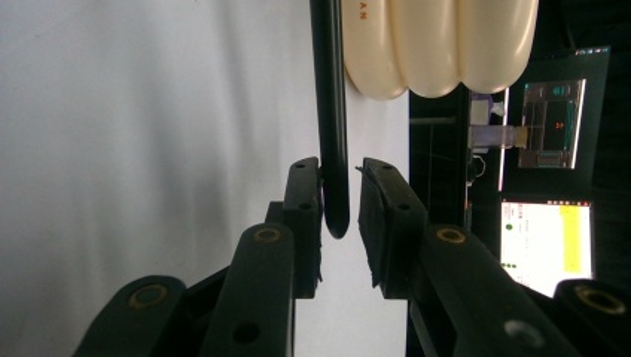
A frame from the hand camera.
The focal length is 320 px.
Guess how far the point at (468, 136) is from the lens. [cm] Estimated at 104.7 cm.
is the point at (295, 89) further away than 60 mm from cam Yes
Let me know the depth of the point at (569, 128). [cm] Estimated at 142.2 cm.
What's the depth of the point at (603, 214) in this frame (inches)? Depth: 67.2 in.
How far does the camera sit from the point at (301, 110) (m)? I'd say 0.153 m.
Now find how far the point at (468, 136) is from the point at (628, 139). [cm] Somewhere around 123.3 cm.
